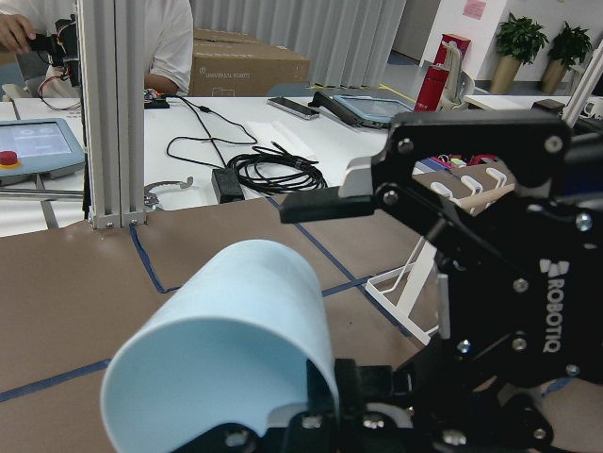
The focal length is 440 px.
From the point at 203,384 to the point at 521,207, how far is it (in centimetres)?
14.1

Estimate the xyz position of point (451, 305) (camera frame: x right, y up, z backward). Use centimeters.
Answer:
(5.7, -2.9, -16.7)

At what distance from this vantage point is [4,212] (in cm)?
68.9

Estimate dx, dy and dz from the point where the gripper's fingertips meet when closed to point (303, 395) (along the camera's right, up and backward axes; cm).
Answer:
(-1.2, -1.3, -2.3)

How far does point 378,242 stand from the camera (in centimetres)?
70.1

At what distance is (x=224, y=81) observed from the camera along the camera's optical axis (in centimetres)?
291.6

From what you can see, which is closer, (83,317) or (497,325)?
(497,325)

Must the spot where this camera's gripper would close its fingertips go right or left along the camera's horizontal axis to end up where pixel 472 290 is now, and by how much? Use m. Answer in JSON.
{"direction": "right", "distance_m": 0.050}

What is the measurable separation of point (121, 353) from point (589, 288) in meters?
0.16

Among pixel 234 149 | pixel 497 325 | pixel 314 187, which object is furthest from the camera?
pixel 234 149

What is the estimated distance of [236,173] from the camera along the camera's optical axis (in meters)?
0.92

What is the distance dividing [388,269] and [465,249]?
49.3 cm

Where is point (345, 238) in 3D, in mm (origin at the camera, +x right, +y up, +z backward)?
(65, -16, -689)

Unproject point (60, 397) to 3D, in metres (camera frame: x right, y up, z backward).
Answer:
(-0.213, -0.149, -0.382)

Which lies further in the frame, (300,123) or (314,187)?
(300,123)

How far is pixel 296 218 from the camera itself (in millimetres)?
176

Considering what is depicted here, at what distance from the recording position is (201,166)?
0.95m

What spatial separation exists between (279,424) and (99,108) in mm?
462

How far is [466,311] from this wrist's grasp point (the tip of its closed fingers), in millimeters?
56

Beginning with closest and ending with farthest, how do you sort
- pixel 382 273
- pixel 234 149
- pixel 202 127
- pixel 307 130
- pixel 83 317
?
pixel 83 317 < pixel 382 273 < pixel 234 149 < pixel 202 127 < pixel 307 130

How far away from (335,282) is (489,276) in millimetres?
441

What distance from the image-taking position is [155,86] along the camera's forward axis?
1.48 meters

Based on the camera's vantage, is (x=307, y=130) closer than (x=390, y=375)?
No

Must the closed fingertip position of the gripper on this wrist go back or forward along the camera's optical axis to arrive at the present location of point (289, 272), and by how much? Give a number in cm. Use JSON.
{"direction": "forward", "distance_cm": 2.3}

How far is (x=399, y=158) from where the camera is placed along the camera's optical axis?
0.509 ft

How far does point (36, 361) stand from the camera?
40.6 centimetres

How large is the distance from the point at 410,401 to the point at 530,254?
0.257ft
